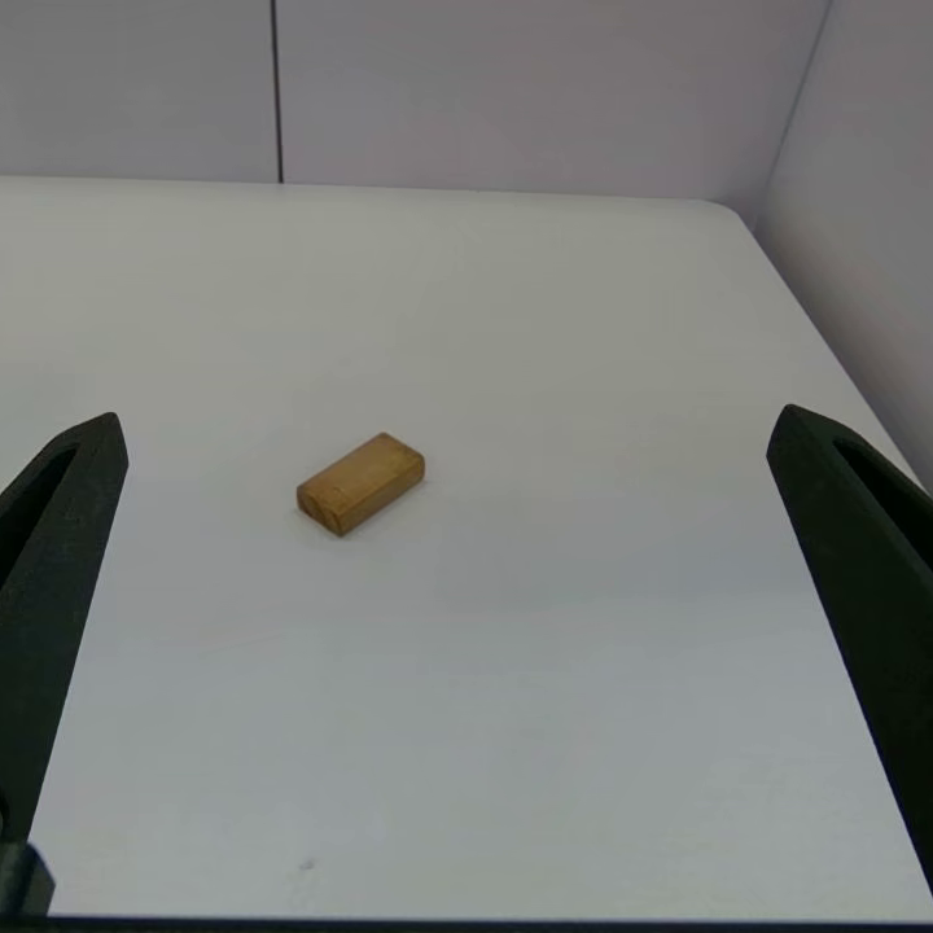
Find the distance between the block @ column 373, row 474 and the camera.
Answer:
38.9 cm
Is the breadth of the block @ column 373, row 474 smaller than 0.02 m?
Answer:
no
